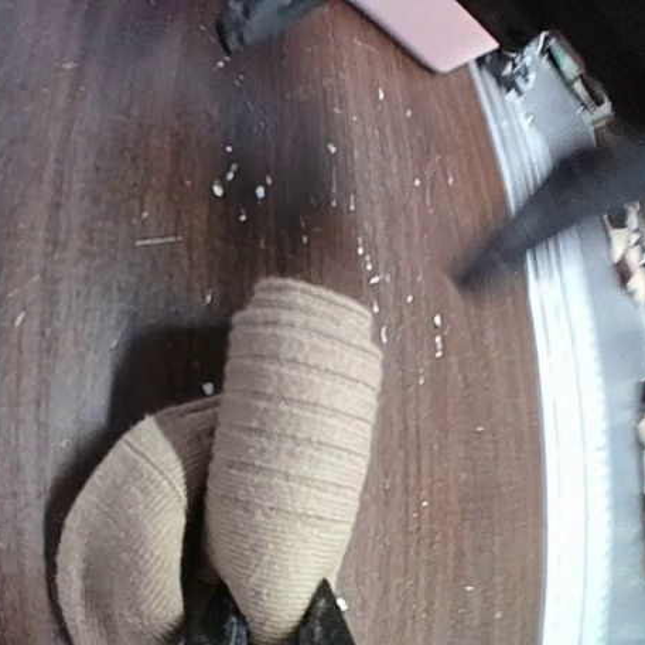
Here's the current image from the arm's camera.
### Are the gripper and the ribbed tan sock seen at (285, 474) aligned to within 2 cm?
no

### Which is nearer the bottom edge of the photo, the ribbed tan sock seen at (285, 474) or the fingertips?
the fingertips

